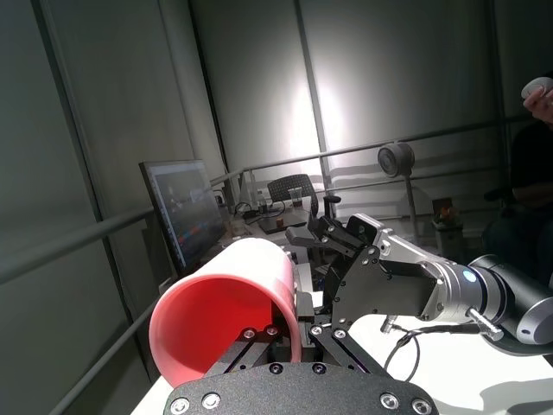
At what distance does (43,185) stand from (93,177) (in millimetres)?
258

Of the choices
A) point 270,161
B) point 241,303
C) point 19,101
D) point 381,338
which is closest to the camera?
point 241,303

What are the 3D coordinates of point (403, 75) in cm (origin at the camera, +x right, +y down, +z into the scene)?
(109.0, -110.6, 283.7)

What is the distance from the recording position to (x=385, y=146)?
2.693m

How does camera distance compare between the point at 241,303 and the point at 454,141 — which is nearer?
the point at 241,303

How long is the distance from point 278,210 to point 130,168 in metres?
0.993

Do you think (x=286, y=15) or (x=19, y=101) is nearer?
(x=19, y=101)

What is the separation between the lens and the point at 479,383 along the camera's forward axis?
440 millimetres

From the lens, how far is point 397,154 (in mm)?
2589

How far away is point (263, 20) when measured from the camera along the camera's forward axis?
3005 mm

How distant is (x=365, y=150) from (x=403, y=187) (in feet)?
1.575

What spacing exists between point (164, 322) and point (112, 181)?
4.744 feet

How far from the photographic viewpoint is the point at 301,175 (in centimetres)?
307.3

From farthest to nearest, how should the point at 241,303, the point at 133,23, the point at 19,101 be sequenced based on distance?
the point at 133,23 → the point at 19,101 → the point at 241,303

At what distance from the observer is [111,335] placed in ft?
4.198

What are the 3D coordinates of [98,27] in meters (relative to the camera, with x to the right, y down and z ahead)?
(-0.802, -0.820, 1.531)

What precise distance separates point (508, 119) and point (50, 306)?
3258mm

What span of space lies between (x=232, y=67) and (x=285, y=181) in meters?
1.213

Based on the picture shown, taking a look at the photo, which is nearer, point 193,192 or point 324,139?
point 193,192

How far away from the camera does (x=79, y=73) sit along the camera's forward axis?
1.343 m

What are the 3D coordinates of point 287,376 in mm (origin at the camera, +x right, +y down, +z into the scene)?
(4, 53, 105)

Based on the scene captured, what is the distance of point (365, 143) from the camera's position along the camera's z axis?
3.071 meters

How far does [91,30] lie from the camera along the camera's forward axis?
1470 mm
